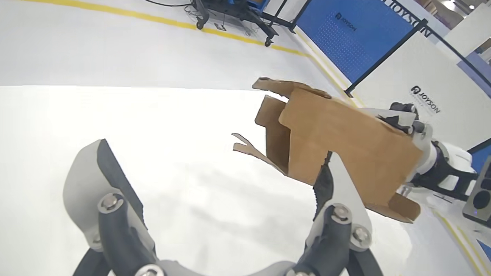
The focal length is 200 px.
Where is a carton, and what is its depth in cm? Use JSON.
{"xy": [310, 125], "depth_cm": 16.9}
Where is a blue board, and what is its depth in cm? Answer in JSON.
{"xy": [350, 24], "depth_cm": 280.0}
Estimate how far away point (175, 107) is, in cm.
40.6
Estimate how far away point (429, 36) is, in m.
2.22
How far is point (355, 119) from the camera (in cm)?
16.9
